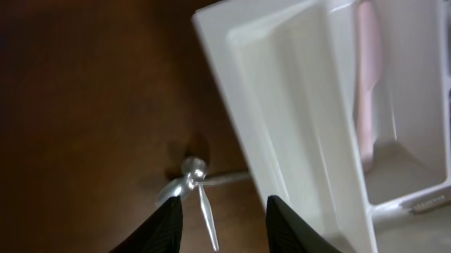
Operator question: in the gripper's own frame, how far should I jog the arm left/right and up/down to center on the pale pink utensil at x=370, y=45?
right 0.139 meters and up 0.047 meters

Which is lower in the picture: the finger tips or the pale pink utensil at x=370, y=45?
the finger tips

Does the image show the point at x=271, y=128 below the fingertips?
no

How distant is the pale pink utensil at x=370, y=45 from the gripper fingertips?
about 0.217 meters

